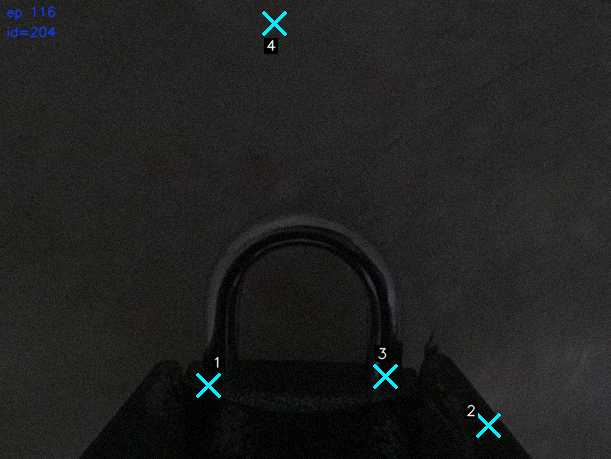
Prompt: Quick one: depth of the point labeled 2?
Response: 75 mm

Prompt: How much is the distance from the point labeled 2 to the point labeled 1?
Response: 38 mm

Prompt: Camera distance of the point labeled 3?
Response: 95 mm

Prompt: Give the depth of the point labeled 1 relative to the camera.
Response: 94 mm

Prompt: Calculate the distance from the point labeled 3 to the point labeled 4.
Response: 51 mm

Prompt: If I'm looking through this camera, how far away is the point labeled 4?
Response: 95 mm

